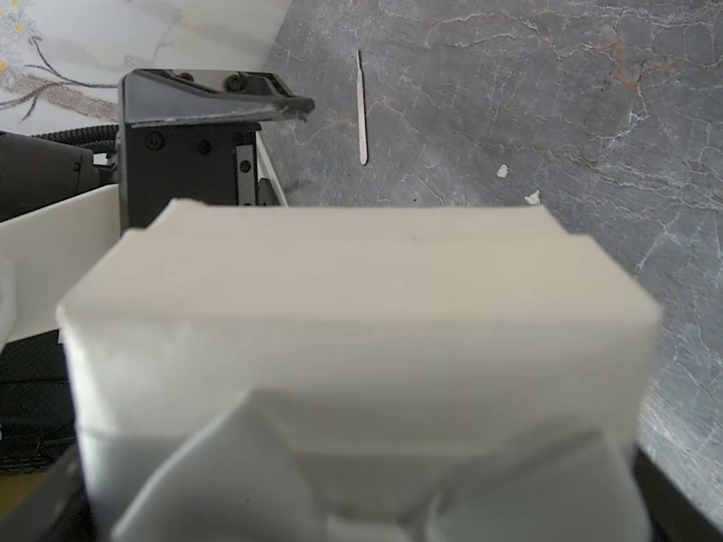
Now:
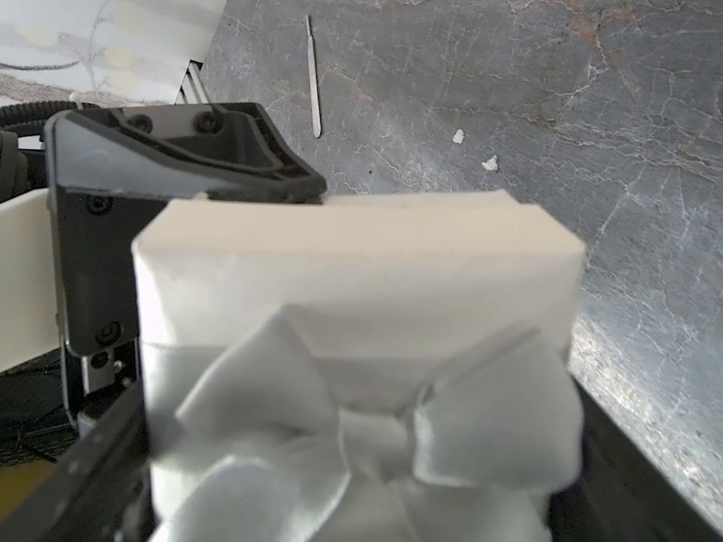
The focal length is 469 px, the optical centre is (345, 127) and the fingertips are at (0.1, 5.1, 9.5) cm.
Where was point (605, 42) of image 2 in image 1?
[646, 92]
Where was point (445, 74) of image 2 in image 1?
[491, 112]
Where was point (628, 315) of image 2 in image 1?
[664, 346]
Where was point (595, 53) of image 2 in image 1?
[636, 101]
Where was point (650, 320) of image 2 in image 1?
[685, 353]
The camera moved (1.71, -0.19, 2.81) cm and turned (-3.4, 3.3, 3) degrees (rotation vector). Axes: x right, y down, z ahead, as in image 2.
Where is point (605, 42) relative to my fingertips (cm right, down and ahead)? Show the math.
Same point in image 1: (646, 92)
Lens distortion: small
Corrected for the turn = (646, 92) rotated by (3.4, -3.3, -3) degrees = (608, 51)
Disparity in y = 51 - 42 = 9 px, too small to triangulate
Depth ≈ 23.5 cm
Right of the camera ≈ 13.0 cm
Down from the camera ≈ -4.0 cm
From the fingertips = (right, down, depth) - fingertips = (13.0, -4.0, 23.5) - (0.1, 5.1, 9.5) = (12.9, -9.1, 14.0) cm
Between the fingers? no
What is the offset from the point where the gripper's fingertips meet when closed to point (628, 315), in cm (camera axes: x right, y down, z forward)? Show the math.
Same point in image 1: (664, 346)
Lens distortion: small, but non-square pixels can throw off triangulation
Depth ≈ 20.8 cm
Right of the camera ≈ 12.6 cm
Down from the camera ≈ 7.8 cm
From the fingertips = (right, down, depth) - fingertips = (12.6, 7.8, 20.8) - (0.1, 5.1, 9.5) = (12.5, 2.7, 11.3) cm
Between the fingers? no
